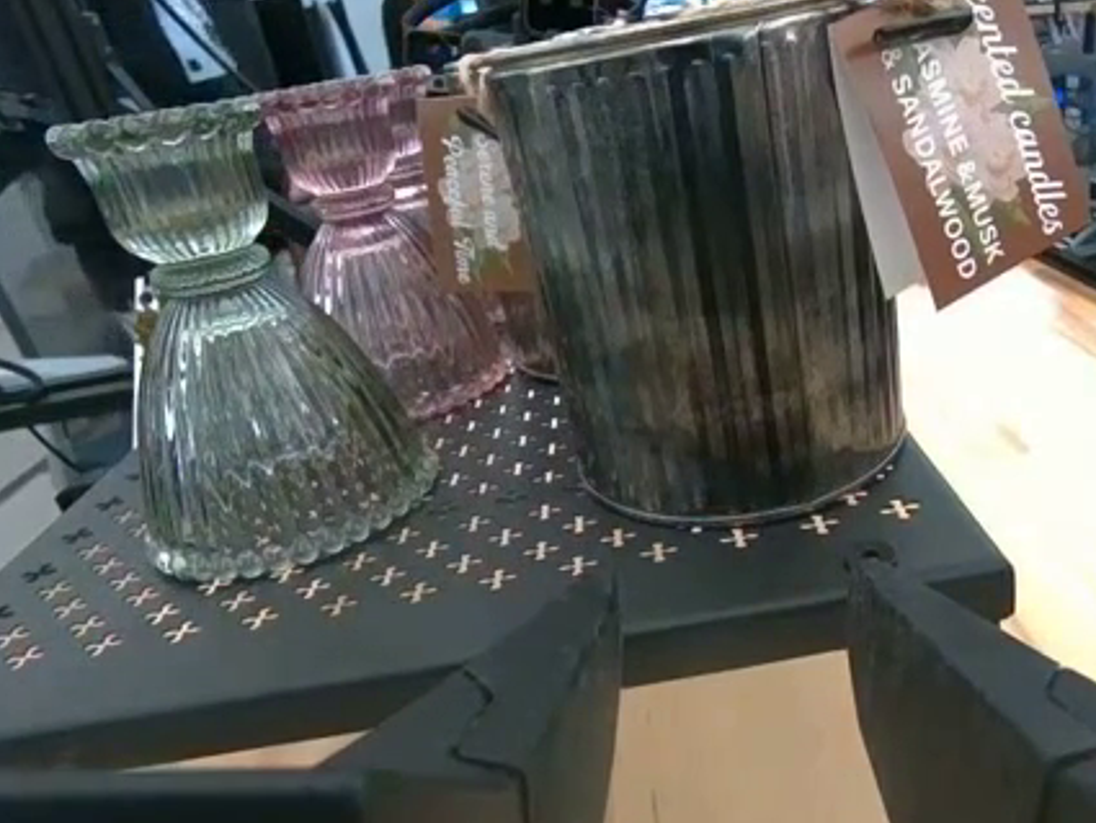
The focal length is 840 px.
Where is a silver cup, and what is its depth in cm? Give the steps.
Position in the image: (710, 269)
Edges: (656, 43), (757, 512)
Size in the image = sqrt((757 - 656)^2 + (512 - 43)^2) = 480 px
Real size: about 8.8 cm
Distance from the camera = focal length * real size / size in the image = 840 * 8.8 / 480 = 15.4 cm
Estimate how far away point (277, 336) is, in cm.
18.0
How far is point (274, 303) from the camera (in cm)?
18.4
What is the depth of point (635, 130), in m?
0.14
